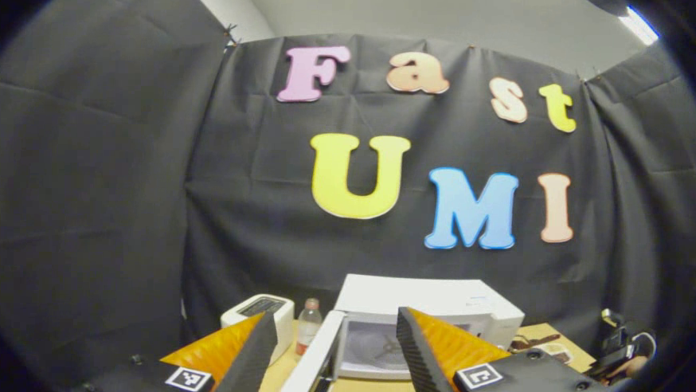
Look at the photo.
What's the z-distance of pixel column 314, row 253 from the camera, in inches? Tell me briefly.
Maybe 33.4 inches.
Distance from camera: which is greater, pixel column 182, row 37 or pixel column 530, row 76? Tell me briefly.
Pixel column 530, row 76 lies farther out.
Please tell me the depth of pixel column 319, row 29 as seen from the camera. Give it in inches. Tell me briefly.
It's 86.3 inches away.
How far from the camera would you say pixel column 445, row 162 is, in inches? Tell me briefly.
Maybe 34.7 inches.
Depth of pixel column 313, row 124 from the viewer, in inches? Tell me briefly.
36.8 inches from the camera.
